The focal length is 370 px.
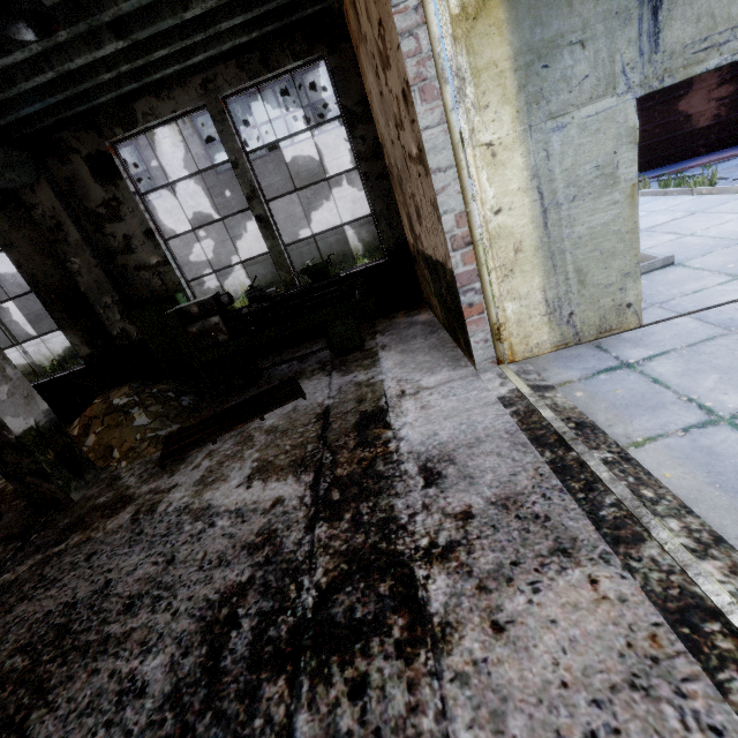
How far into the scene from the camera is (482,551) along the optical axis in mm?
2266

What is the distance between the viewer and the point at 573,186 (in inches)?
130

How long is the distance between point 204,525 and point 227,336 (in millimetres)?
3222

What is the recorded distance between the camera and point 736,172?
333 inches

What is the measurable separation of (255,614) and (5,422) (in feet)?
12.7

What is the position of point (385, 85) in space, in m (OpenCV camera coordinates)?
(0.18, -3.11, 4.06)

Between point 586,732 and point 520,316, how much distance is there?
318 centimetres

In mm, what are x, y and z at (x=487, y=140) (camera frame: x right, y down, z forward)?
(1019, -1974, 3182)

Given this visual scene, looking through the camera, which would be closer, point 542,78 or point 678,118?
point 542,78

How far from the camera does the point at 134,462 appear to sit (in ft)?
16.5

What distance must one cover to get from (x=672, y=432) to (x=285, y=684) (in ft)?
9.93

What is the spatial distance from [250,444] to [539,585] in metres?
3.38

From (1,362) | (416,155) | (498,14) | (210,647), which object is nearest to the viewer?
(210,647)

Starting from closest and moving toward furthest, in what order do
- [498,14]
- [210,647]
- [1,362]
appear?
1. [210,647]
2. [498,14]
3. [1,362]

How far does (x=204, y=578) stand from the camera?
2811mm

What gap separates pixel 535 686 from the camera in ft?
5.35

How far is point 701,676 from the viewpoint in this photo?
1.49 m

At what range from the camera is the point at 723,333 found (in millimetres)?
3514

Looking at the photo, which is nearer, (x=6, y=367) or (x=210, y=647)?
(x=210, y=647)

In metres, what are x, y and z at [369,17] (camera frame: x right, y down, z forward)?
(0.01, -3.57, 3.75)

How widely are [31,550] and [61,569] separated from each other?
0.84m

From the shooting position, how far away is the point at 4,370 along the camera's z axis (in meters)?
4.27

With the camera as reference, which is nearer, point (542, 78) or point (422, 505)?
point (422, 505)
